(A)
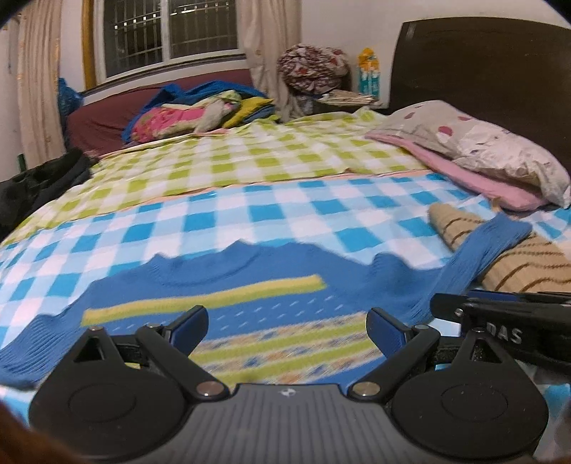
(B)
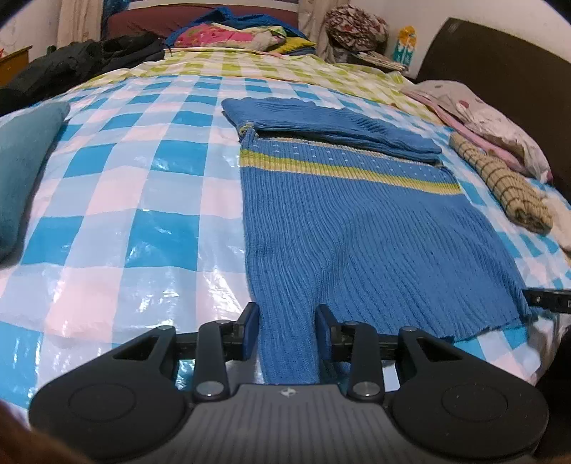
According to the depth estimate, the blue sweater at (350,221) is 23.0 centimetres from the camera.
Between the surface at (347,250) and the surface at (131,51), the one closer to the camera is the surface at (347,250).
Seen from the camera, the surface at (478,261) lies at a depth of 24.0 centimetres.
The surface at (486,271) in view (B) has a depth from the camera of 23.5 centimetres.
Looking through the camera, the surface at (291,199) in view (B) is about 24.0 centimetres away.
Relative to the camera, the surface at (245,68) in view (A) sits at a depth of 172.5 centimetres.
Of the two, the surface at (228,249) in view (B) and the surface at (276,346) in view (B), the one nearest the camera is the surface at (276,346) in view (B).
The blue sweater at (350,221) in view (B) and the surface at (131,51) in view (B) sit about 98.2 centimetres from each other.
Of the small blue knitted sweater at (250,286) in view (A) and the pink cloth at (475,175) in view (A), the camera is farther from the pink cloth.
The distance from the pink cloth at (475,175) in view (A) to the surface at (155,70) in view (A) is 222.3 centimetres.
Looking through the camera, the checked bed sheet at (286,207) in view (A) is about 45.3 centimetres away.
